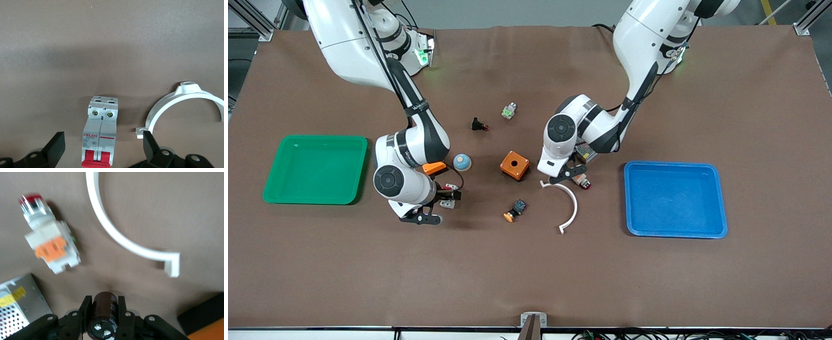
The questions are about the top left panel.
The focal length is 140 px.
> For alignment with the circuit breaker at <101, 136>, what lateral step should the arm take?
Left by 0.002 metres.
